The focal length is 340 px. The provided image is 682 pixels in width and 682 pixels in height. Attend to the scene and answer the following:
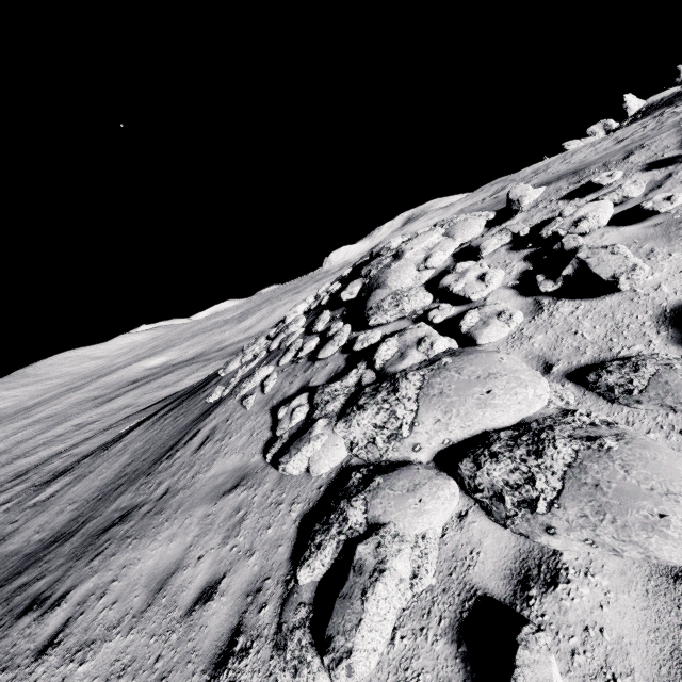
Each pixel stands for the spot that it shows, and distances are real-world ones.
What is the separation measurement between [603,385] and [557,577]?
6.61 ft

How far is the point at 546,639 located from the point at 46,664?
705 centimetres

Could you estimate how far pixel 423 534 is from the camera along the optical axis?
3.45 metres

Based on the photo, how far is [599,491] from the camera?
2.77m

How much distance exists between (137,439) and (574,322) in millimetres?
17216

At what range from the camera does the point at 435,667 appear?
2.68 meters

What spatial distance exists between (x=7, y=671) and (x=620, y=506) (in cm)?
895

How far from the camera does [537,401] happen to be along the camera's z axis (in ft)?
12.3

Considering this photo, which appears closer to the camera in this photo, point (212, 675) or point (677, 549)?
point (677, 549)

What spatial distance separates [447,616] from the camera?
2.89 meters

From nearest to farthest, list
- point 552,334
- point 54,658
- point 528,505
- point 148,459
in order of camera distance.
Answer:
1. point 528,505
2. point 552,334
3. point 54,658
4. point 148,459

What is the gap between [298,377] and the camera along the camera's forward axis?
8641 mm

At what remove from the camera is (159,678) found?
3.95 meters

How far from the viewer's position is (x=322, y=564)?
3.74 m

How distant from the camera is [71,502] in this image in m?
13.0

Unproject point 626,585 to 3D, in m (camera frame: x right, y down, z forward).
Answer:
(2.06, 1.77, 2.47)

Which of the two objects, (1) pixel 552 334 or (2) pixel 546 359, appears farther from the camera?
(1) pixel 552 334

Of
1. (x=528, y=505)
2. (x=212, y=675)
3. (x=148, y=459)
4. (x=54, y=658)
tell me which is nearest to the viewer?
(x=528, y=505)

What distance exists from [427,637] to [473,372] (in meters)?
2.78

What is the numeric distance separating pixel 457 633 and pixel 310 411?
4.02 meters

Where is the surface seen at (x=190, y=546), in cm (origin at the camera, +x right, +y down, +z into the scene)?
(-249, 338, 562)

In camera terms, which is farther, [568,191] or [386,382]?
[568,191]

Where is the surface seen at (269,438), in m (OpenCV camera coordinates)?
(-1.50, 2.03, 7.11)
